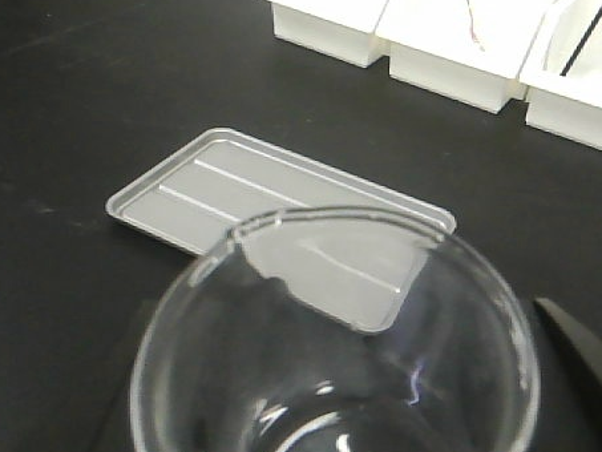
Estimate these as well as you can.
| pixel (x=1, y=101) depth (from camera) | 0.633 m. |
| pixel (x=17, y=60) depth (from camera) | 0.698 m. |
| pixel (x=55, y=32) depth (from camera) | 0.757 m. |
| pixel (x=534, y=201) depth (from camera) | 0.551 m. |
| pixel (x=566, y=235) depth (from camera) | 0.518 m. |
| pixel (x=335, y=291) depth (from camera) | 0.124 m. |
